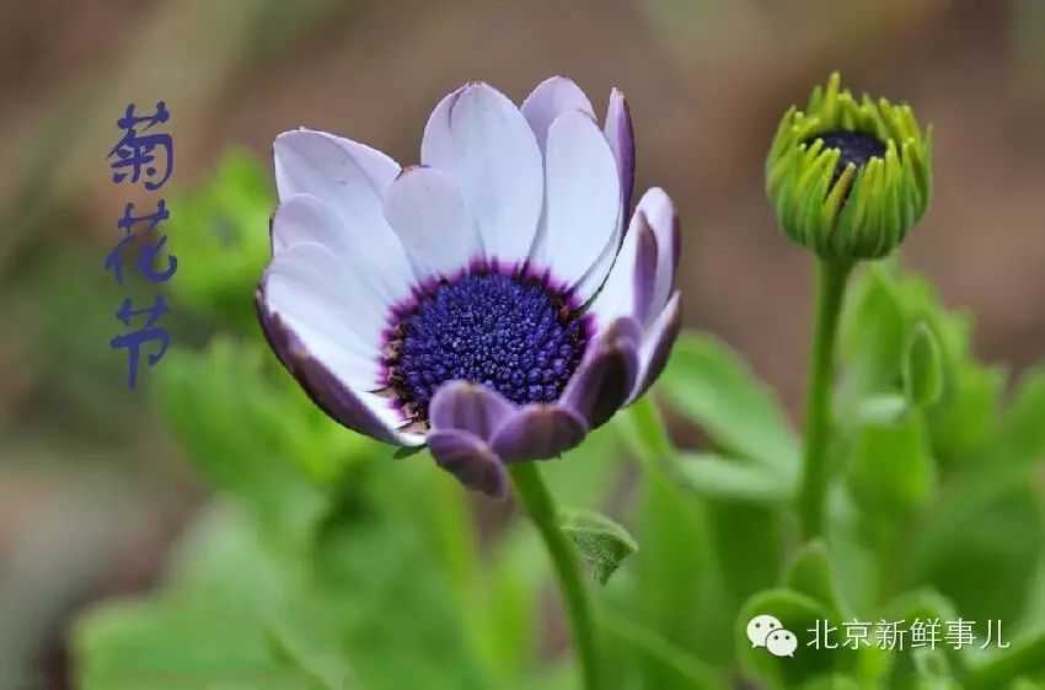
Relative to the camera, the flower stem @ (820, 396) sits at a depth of 0.220 m.
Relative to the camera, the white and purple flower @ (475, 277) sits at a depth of 0.208 m.
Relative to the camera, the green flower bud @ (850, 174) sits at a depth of 0.202 m.
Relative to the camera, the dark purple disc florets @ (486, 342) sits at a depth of 0.199 m.
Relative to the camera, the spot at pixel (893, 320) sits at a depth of 0.233 m.
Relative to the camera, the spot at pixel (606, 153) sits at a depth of 0.189 m.
